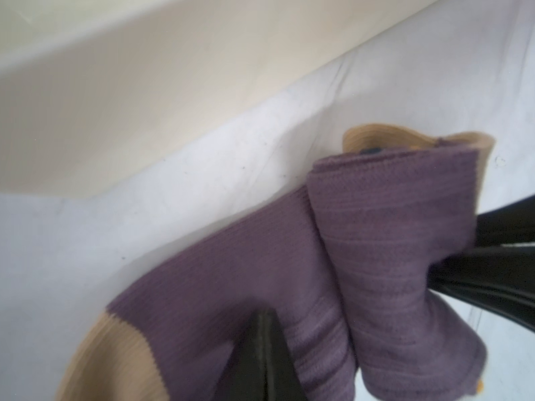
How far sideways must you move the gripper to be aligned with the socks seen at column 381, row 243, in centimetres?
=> right by 4.0 cm
